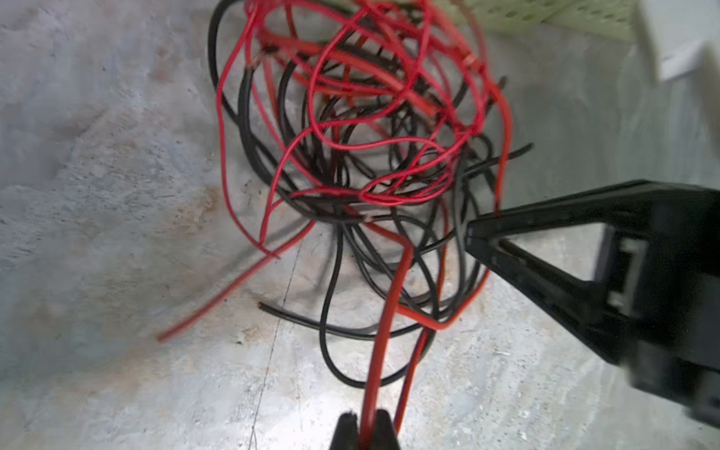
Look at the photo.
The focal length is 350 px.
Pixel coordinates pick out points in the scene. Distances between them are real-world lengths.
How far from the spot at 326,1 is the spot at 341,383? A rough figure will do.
19 cm
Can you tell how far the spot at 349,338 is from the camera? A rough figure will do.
19 cm
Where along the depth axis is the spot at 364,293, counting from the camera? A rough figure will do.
19 cm
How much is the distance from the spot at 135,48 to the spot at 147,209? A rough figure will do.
7 cm
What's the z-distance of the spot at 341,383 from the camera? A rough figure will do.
18 cm
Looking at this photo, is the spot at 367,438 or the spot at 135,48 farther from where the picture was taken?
the spot at 135,48
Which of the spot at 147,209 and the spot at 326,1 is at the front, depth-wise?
the spot at 147,209
